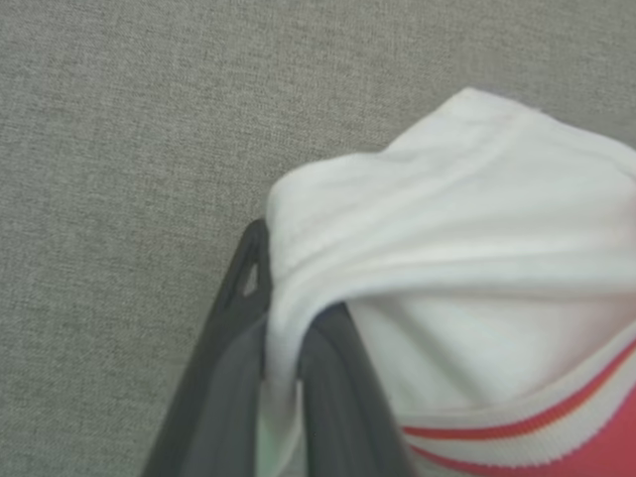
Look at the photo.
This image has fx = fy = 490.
Do you think the point at x=478, y=76 or the point at x=90, y=446 is closer to the camera?
I'd say the point at x=90, y=446.
distance camera the point at x=250, y=43
I'd estimate 0.175 m.
Find the distance between the point at x=150, y=145 and the camera.
Depth: 0.156 m.
Camera-to-point at x=122, y=89 range?
0.158 m or so.
So how far away from us is the point at x=601, y=39 in this picture?
0.219 m.
Guess how far the point at x=37, y=398 is from the lens.
0.135 m, roughly.
